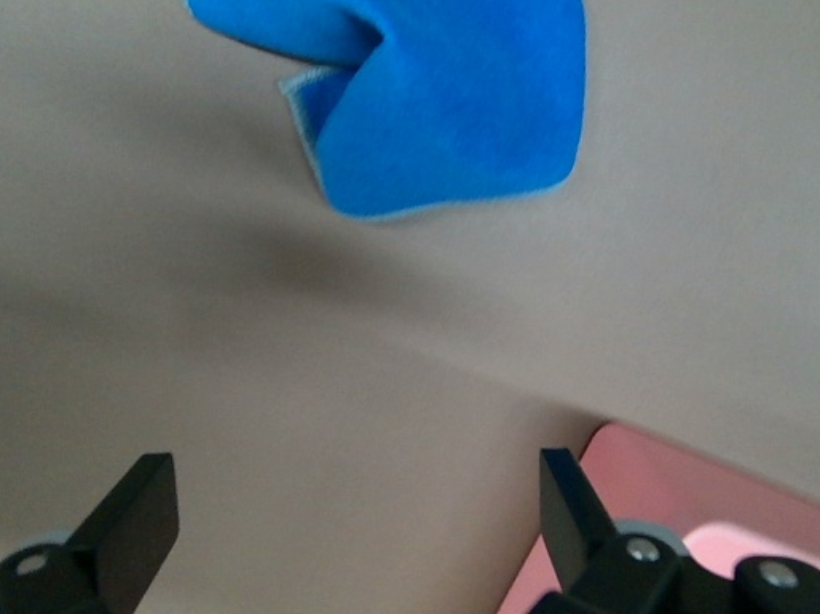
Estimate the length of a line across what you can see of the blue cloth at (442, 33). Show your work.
True size ≈ 16.0 cm
Edge pixels: (222, 33), (586, 33)
Apparent size = 586 - 222 = 364 px
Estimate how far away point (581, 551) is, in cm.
11.4
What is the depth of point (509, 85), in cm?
25.7
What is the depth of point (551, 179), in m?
0.27
